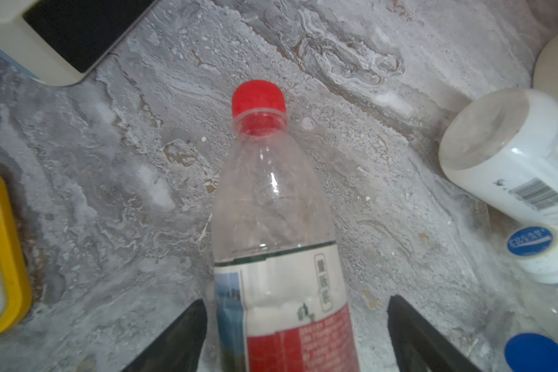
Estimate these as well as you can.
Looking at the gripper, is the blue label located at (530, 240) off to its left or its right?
right
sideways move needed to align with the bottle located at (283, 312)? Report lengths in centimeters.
0.5 to the left
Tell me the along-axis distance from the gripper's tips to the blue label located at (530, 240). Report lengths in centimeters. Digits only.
5.0
